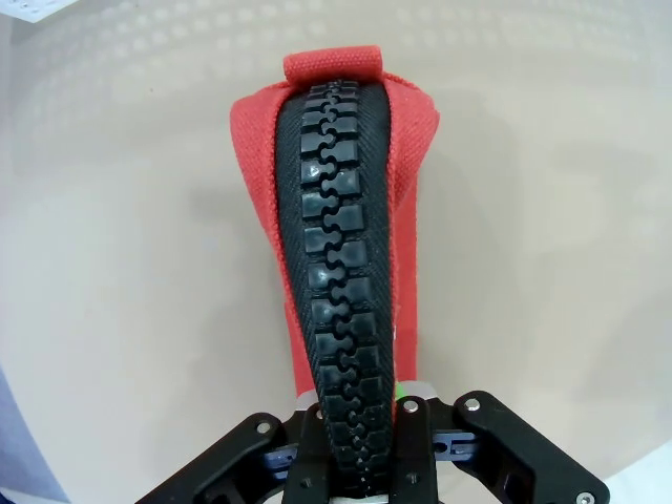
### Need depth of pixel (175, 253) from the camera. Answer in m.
About 0.185 metres

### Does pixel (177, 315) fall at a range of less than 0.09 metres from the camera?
No

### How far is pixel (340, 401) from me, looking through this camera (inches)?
About 3.2 inches

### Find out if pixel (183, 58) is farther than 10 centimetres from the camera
Yes

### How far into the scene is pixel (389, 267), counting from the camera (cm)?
About 7.8 centimetres

